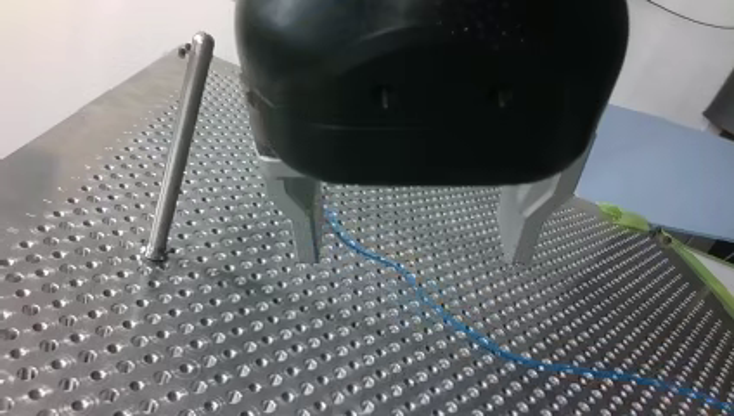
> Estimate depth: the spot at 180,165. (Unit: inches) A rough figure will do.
13 in.
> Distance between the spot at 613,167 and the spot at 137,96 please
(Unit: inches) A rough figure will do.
34 in.
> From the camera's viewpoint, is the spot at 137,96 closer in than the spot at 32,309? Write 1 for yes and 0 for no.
0
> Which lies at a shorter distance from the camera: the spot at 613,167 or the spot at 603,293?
The spot at 603,293.
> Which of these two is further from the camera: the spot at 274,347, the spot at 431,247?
The spot at 431,247.
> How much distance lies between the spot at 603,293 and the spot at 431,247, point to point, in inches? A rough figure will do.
9 in.
